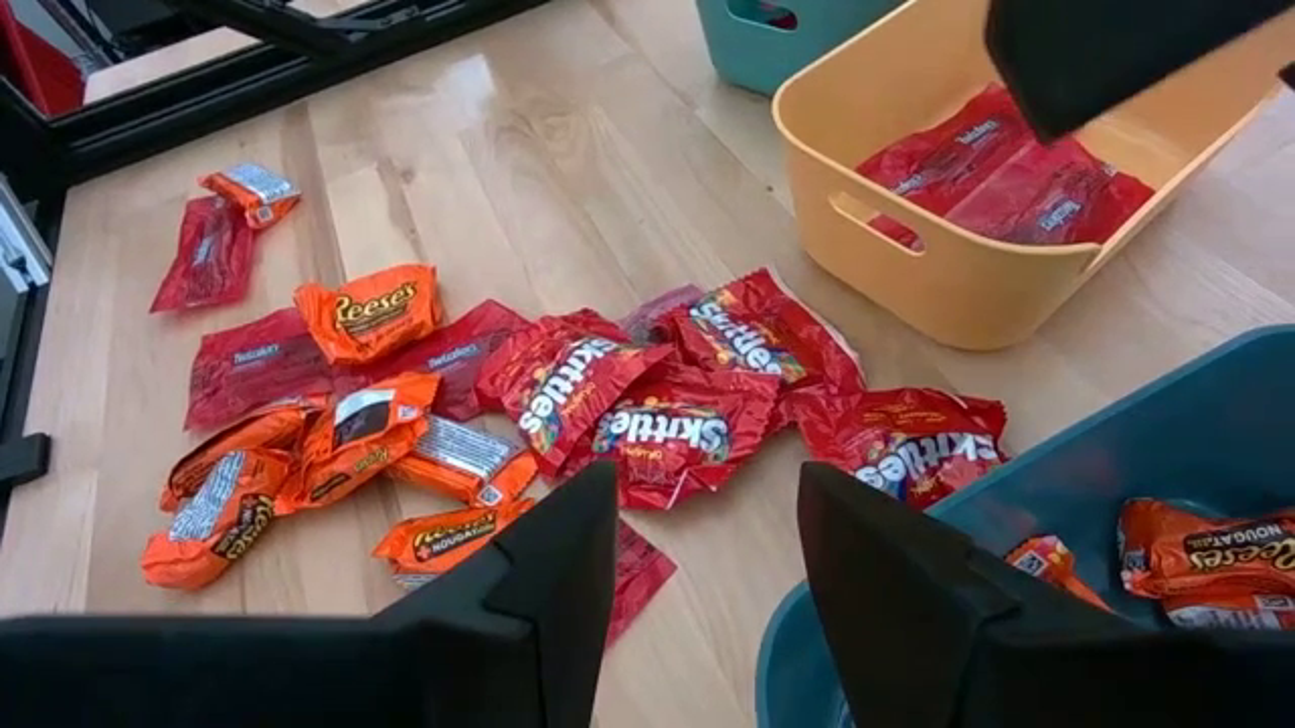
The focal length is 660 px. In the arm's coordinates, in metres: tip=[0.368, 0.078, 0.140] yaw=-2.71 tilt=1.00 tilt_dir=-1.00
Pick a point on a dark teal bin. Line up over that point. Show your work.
Dark teal bin: at (761, 49)
Going straight down, the gripper lands at: (776, 668)
Offset right in the picture ≈ 0.031 m (as if seen from straight overhead; perspective puts the point's pixel left of the landing spot)
Offset up in the picture ≈ 0.323 m
Picture right, in the arm's axes = (cos(yaw), sin(yaw)) = (cos(-2.71), sin(-2.71)) = (-0.908, -0.418)
Picture up, in the arm's axes = (-sin(yaw), cos(yaw)) = (0.418, -0.908)
Move = offset right × picture right + offset up × picture up = 0.031 × (-0.908, -0.418) + 0.323 × (0.418, -0.908) = (0.107, -0.306) m
Target = tip + move = (0.368, 0.078) + (0.107, -0.306) = (0.475, -0.228) m
Length of the move = √(0.107² + (-0.306)²) = 0.324 m
Lined up already (within 0.02 m)? 0.324 ≥ 0.02, so no
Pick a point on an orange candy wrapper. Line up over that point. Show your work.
Orange candy wrapper: at (367, 316)
Going straight down, the gripper lands at: (776, 668)
Offset right in the picture ≈ -0.185 m
Offset up in the picture ≈ 0.169 m
Picture right, in the arm's axes = (cos(yaw), sin(yaw)) = (cos(-2.71), sin(-2.71)) = (-0.908, -0.418)
Picture up, in the arm's axes = (-sin(yaw), cos(yaw)) = (0.418, -0.908)
Move = offset right × picture right + offset up × picture up = -0.185 × (-0.908, -0.418) + 0.169 × (0.418, -0.908) = (0.239, -0.076) m
Target = tip + move = (0.368, 0.078) + (0.239, -0.076) = (0.607, 0.002) m
Length of the move = √(0.239² + (-0.076)²) = 0.251 m
Lined up already (within 0.02 m)? 0.251 ≥ 0.02, so no
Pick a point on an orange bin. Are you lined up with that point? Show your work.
Orange bin: at (974, 290)
Going straight down, the gripper lands at: (776, 668)
Offset right in the picture ≈ 0.089 m
Offset up in the picture ≈ 0.117 m
Picture right, in the arm's axes = (cos(yaw), sin(yaw)) = (cos(-2.71), sin(-2.71)) = (-0.908, -0.418)
Picture up, in the arm's axes = (-sin(yaw), cos(yaw)) = (0.418, -0.908)
Move = offset right × picture right + offset up × picture up = 0.089 × (-0.908, -0.418) + 0.117 × (0.418, -0.908) = (-0.032, -0.143) m
Target = tip + move = (0.368, 0.078) + (-0.032, -0.143) = (0.336, -0.065) m
Length of the move = √((-0.032)² + (-0.143)²) = 0.147 m
Lined up (within 0.02 m)? 0.147 ≥ 0.02, so no
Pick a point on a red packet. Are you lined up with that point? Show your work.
Red packet: at (209, 276)
Going straight down, the gripper lands at: (776, 668)
Offset right in the picture ≈ -0.314 m
Offset up in the picture ≈ 0.229 m
Picture right, in the arm's axes = (cos(yaw), sin(yaw)) = (cos(-2.71), sin(-2.71)) = (-0.908, -0.418)
Picture up, in the arm's axes = (-sin(yaw), cos(yaw)) = (0.418, -0.908)
Move = offset right × picture right + offset up × picture up = -0.314 × (-0.908, -0.418) + 0.229 × (0.418, -0.908) = (0.381, -0.077) m
Target = tip + move = (0.368, 0.078) + (0.381, -0.077) = (0.749, 0.001) m
Length of the move = √(0.381² + (-0.077)²) = 0.389 m
Lined up (within 0.02 m)? 0.389 ≥ 0.02, so no
